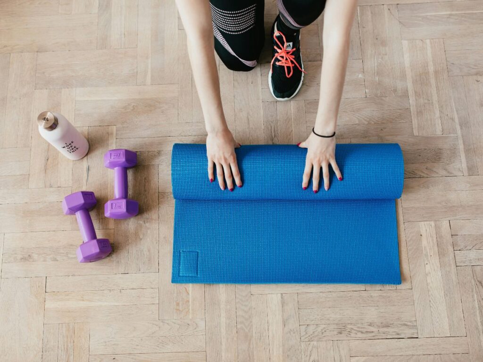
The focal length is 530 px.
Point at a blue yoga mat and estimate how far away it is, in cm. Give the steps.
Pixel: (287, 217)
Opposite edges: (175, 221), (394, 215)
Size in pixels = √((394 - 175)² + (221 - 215)²) = 219 px
True size ≈ 57.8 cm
Distance from the camera = focal length × true size / size in pixels = 530 × 57.8 / 219 = 139.9 cm
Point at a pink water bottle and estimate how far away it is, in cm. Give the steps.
Pixel: (62, 135)
Opposite edges: (39, 114), (84, 155)
Size in pixels = √((84 - 39)² + (155 - 114)²) = 61 px
True size ≈ 16.0 cm
Distance from the camera = focal length × true size / size in pixels = 530 × 16.0 / 61 = 139.0 cm
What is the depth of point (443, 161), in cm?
148.0
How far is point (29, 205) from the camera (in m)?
1.479
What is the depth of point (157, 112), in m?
1.533
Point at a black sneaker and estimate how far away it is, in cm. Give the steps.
Pixel: (285, 64)
Opposite edges: (279, 15), (286, 99)
Size in pixels = √((286 - 279)² + (99 - 15)²) = 84 px
True size ≈ 23.7 cm
Distance from the camera = focal length × true size / size in pixels = 530 × 23.7 / 84 = 149.5 cm
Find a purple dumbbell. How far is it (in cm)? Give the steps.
Pixel: (86, 226)
Opposite edges: (75, 192), (96, 260)
Size in pixels = √((96 - 75)² + (260 - 192)²) = 71 px
True size ≈ 18.9 cm
Distance from the camera = focal length × true size / size in pixels = 530 × 18.9 / 71 = 141.1 cm
